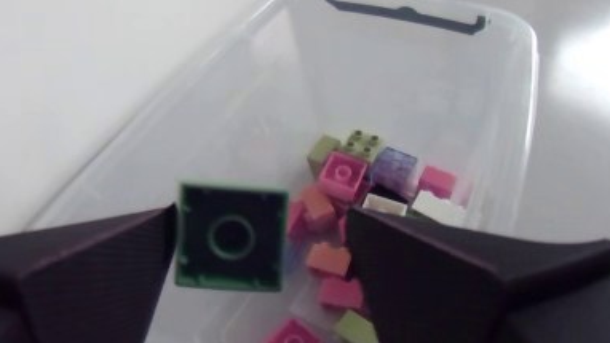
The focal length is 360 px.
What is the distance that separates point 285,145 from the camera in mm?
305

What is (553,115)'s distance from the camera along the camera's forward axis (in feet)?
1.14

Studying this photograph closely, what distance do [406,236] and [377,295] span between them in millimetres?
23

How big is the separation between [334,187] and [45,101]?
35.1 cm

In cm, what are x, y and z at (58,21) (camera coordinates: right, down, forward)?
(-28.4, -16.7, 32.0)

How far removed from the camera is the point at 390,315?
0.08 meters

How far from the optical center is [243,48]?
8.98 inches

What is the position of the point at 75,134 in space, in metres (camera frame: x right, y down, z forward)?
(-0.298, -0.040, 0.404)

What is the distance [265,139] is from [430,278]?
0.749 feet

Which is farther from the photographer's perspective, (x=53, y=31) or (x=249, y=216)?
(x=53, y=31)

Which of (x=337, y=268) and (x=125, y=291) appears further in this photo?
(x=337, y=268)

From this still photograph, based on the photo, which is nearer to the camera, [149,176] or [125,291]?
[125,291]

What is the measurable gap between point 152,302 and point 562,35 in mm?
594

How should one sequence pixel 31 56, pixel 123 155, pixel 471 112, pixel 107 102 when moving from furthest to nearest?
1. pixel 107 102
2. pixel 31 56
3. pixel 471 112
4. pixel 123 155

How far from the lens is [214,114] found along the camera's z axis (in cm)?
22.3

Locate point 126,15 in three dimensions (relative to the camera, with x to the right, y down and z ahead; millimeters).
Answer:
(-229, -199, 394)

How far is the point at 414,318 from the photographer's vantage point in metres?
0.07

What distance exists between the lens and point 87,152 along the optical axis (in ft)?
1.41

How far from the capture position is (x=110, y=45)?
0.40 m

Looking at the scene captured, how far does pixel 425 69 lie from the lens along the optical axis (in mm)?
253

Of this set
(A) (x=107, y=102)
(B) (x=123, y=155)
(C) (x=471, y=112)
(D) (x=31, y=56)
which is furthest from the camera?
(A) (x=107, y=102)

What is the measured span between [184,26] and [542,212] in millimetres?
514

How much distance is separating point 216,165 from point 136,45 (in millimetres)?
301
